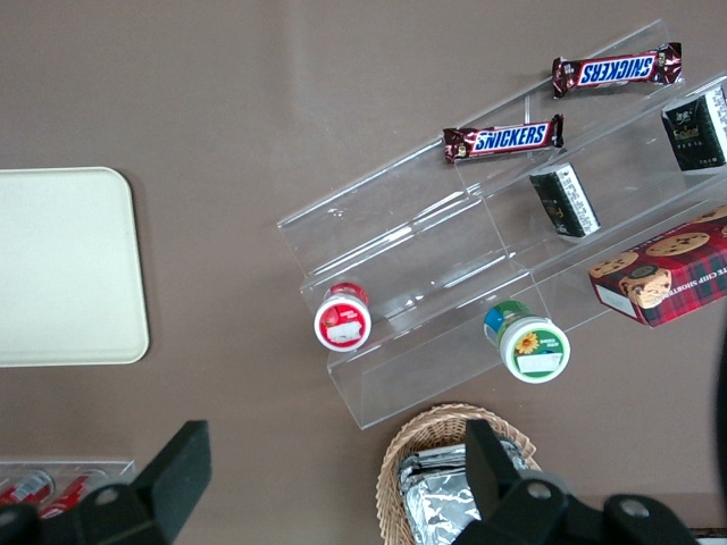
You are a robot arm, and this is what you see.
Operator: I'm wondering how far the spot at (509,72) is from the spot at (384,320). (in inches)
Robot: About 13.2 inches apart.
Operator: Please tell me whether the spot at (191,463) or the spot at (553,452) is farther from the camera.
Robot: The spot at (553,452) is deeper.
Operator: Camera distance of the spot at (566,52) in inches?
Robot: That's 20.9 inches.
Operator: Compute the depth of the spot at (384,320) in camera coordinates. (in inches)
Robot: Roughly 22.9 inches.
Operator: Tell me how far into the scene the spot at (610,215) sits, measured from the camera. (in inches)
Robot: 22.0 inches or so.
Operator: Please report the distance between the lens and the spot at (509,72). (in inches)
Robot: Depth: 21.0 inches.
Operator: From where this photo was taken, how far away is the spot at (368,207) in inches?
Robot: I'd estimate 22.0 inches.
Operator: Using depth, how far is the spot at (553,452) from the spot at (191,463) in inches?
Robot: Looks like 24.2 inches.
